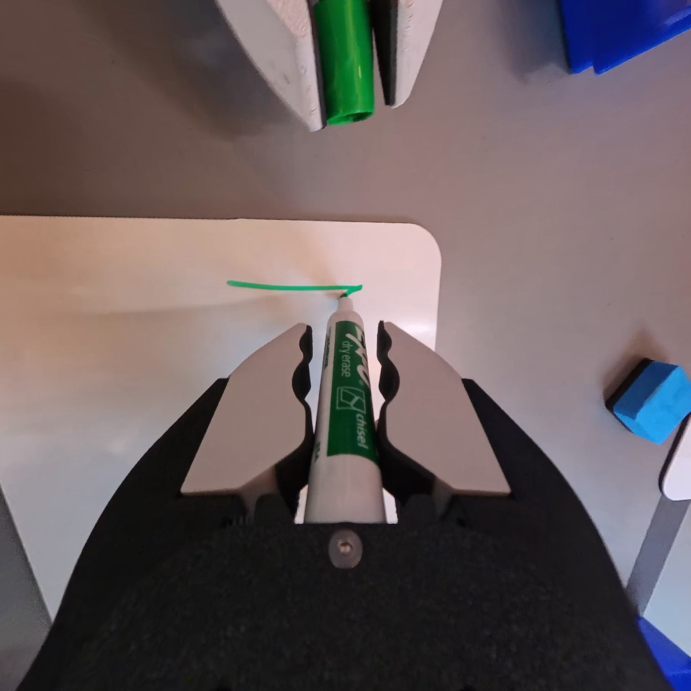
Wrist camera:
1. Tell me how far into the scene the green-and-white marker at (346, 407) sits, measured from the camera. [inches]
3.2
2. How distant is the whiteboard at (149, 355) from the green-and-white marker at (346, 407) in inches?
4.6
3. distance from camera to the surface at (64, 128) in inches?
4.6
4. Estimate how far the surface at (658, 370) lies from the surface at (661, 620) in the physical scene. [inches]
14.2
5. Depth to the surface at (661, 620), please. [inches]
13.5
